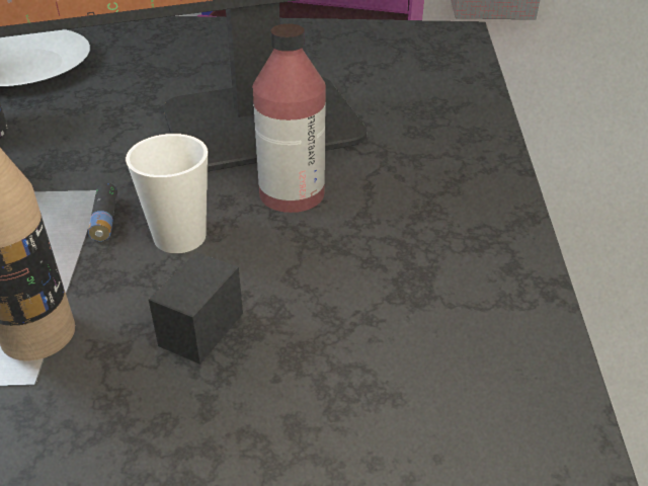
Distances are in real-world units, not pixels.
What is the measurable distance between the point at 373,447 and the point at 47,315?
26.6cm

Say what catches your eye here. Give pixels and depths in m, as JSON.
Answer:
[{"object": "cup", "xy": [172, 193], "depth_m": 0.605}, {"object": "monitor", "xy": [181, 112], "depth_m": 0.846}, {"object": "bottle", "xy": [290, 125], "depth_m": 0.645}, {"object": "plate", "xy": [33, 57], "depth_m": 0.980}]

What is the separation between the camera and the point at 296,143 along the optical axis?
0.658 meters

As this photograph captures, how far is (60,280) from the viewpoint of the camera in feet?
1.788

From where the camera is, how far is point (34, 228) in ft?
1.629

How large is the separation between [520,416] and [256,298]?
0.779 feet

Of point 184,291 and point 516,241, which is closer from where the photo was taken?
point 184,291

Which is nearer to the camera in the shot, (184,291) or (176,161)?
(184,291)

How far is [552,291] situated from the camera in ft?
2.042

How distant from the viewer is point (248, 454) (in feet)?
1.610

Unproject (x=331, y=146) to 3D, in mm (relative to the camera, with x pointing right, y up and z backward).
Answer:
(8, 110, -796)

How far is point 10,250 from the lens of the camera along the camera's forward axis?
48.6 cm

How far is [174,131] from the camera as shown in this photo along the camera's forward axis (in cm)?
81.2

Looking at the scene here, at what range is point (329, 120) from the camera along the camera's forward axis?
2.730 ft

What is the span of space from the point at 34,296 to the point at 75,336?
69 millimetres

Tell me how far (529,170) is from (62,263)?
49.2 centimetres

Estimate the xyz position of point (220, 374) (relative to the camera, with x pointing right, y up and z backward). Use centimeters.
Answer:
(-8.1, -10.2, -54.6)
